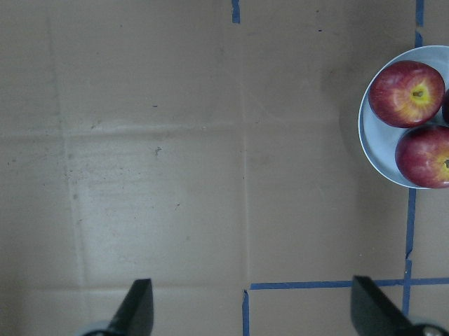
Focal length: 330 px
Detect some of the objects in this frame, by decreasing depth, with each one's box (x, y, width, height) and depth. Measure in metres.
1. light blue bowl: [358, 46, 91, 143]; 0.429 m
2. red apple: [395, 124, 54, 64]; 0.379 m
3. red apple: [368, 60, 77, 68]; 0.361 m

